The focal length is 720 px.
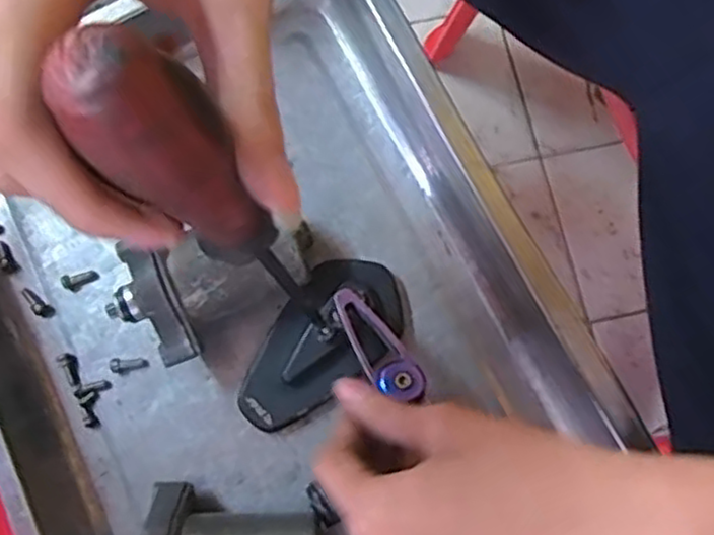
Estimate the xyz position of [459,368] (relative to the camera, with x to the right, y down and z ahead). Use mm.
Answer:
(55, 54, 391)

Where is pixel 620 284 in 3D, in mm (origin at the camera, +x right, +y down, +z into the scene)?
(300, 19, 847)

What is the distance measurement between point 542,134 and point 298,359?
602mm

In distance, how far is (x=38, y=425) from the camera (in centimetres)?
40.3

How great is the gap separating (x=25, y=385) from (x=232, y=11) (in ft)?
0.990

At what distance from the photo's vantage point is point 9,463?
1.152 ft

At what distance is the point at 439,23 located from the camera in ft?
2.912

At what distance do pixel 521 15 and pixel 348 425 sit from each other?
26.6 cm

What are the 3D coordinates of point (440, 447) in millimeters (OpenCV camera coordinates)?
(32, 69, 278)

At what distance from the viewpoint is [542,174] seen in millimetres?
876

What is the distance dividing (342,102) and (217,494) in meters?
0.233

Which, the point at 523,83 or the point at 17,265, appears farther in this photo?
the point at 523,83

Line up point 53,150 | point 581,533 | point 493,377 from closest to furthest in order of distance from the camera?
point 53,150, point 581,533, point 493,377

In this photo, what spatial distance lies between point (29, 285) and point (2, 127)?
285mm

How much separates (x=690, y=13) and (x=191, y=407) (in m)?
0.353

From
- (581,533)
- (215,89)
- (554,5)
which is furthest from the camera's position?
(554,5)

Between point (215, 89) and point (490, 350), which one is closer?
point (215, 89)

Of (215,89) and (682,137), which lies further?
(682,137)

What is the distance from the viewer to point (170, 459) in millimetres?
389

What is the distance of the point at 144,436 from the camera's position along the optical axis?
1.294ft

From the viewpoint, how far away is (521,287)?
0.401m

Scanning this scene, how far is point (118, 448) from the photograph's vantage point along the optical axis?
0.393 meters

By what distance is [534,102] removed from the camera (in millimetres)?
890
